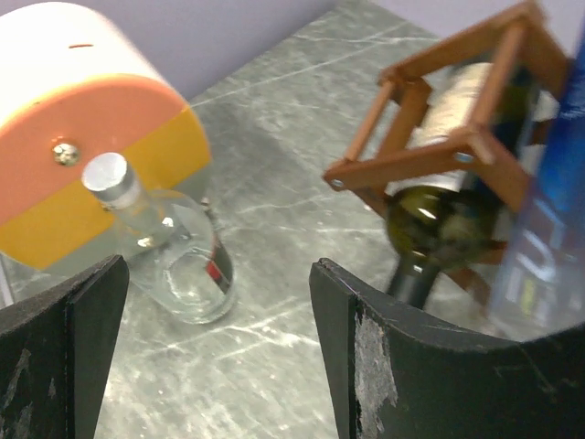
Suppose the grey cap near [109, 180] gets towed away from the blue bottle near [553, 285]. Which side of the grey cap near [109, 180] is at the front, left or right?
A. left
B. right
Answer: A
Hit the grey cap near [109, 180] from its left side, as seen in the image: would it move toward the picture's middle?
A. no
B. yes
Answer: B
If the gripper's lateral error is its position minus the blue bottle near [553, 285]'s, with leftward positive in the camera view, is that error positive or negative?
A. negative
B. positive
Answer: B
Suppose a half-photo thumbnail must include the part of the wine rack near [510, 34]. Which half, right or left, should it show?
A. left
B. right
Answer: B
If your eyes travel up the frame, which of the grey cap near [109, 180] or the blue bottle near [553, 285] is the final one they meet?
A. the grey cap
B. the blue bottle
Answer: A
